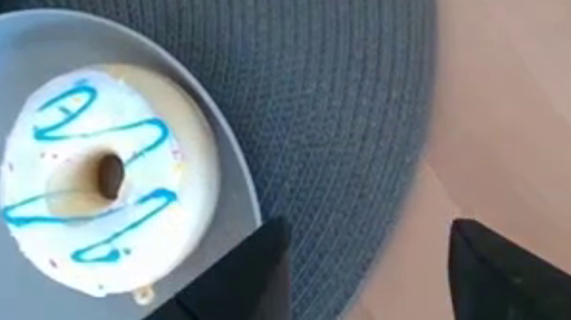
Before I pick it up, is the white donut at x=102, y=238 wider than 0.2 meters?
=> nope
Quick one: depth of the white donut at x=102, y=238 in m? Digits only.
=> 0.218
